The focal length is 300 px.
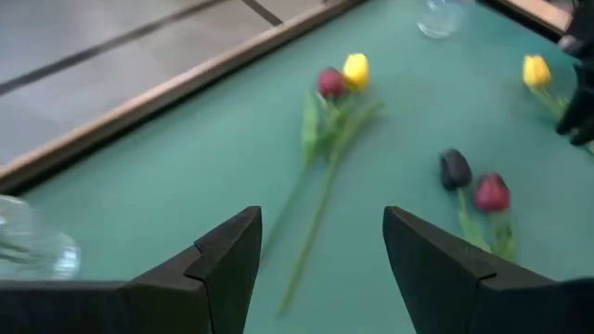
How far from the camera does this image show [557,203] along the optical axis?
0.356 m

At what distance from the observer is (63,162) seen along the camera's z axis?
31.0 centimetres

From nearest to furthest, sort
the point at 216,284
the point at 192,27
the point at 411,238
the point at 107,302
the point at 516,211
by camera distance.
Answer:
the point at 107,302 → the point at 216,284 → the point at 411,238 → the point at 516,211 → the point at 192,27

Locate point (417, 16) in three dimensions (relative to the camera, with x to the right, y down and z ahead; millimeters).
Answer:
(204, -265, 516)

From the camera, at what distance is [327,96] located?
38.5 centimetres

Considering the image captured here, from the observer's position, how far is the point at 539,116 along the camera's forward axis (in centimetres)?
42.6

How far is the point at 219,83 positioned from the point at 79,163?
7.25 inches

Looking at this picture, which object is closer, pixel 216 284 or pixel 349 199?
pixel 216 284

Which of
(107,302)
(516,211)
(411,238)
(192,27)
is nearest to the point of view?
(107,302)

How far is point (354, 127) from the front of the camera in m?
0.369

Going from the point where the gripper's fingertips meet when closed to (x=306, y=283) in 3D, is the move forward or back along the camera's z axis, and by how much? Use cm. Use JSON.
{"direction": "forward", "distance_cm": 17.4}

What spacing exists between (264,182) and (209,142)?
83 mm

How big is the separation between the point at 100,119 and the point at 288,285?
0.279m

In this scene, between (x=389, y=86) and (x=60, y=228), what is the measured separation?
0.420 m

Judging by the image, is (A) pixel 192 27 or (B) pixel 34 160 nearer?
(B) pixel 34 160

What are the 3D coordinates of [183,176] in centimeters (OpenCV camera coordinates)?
(-12.5, 0.8, 32.4)

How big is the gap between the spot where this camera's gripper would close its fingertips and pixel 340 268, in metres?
0.202

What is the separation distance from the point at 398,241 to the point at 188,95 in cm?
34.5

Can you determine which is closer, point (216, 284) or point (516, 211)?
point (216, 284)

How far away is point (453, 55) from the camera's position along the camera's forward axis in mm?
474

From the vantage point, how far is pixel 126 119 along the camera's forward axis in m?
0.340

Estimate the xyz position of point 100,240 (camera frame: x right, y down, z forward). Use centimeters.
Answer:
(-18.8, 6.8, 28.2)

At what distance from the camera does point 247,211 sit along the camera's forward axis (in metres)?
0.098

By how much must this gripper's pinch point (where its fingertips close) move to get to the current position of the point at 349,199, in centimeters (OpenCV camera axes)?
(4.5, 1.4, 22.1)

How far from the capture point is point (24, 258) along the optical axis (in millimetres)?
228

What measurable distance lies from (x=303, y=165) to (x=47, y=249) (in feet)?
0.812

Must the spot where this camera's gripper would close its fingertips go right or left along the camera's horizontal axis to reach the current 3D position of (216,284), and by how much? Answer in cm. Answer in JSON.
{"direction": "left", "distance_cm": 2.7}
